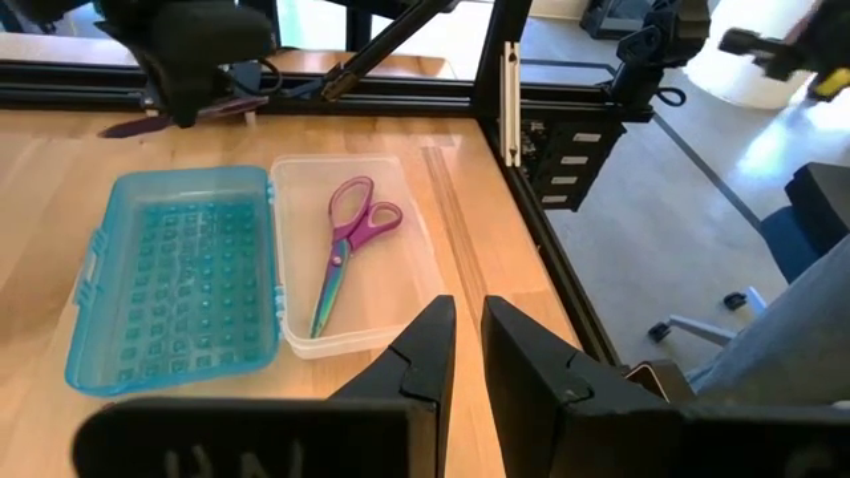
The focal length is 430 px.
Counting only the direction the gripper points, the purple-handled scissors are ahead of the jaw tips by 32.9 cm.
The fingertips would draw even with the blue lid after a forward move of 22.0 cm.
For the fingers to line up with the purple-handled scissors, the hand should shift 7.8 cm to the left.
